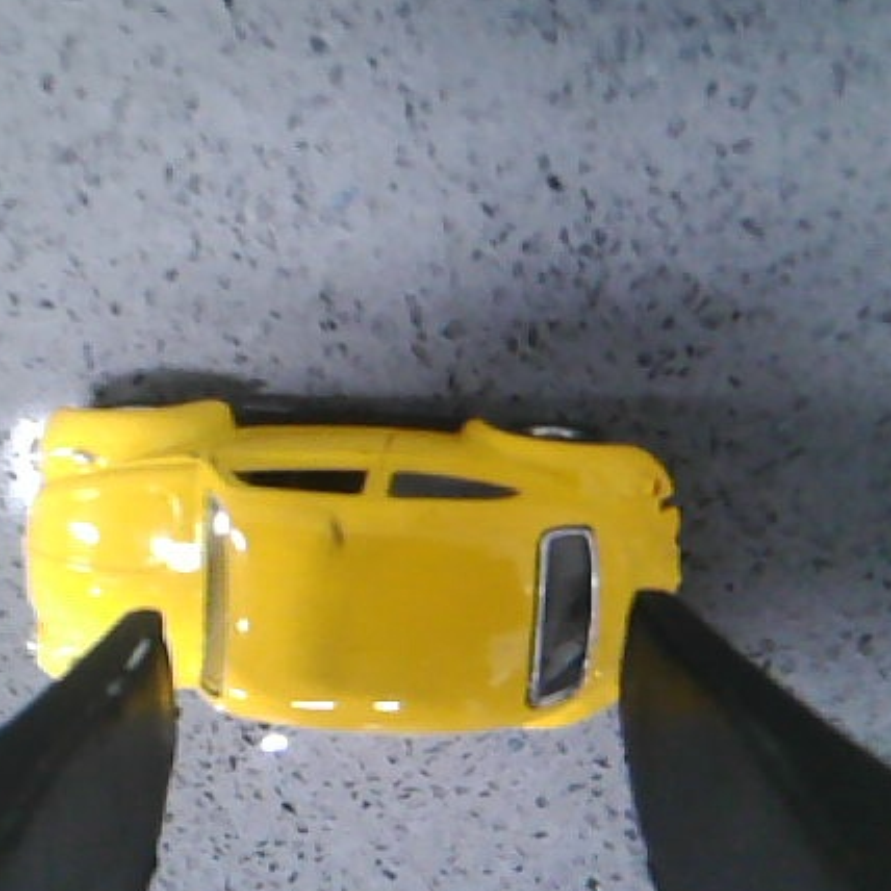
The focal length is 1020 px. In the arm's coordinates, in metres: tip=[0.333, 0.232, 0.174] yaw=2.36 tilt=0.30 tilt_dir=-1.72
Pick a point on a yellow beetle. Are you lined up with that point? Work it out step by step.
Yellow beetle: at (346, 577)
Going straight down, the gripper lands at: (438, 615)
Gap right in the picture ~ -0.013 m
Gap up in the picture ~ 0.006 m
Picture right, in the arm's axes = (cos(yaw), sin(yaw)) = (cos(2.36), sin(2.36)) = (-0.710, 0.704)
Picture up, in the arm's axes = (-sin(yaw), cos(yaw)) = (-0.704, -0.710)
Move = gap right * picture right + gap up * picture up = -0.013 * (-0.710, 0.704) + 0.006 * (-0.704, -0.710) = (0.005, -0.013) m
Goal = tip + move = (0.333, 0.232) + (0.005, -0.013) = (0.338, 0.219) m
Length of the move = sqrt(0.005**2 + (-0.013)**2) = 0.014 m
Lined up (within 0.02 m)? 0.014 < 0.02, so yes
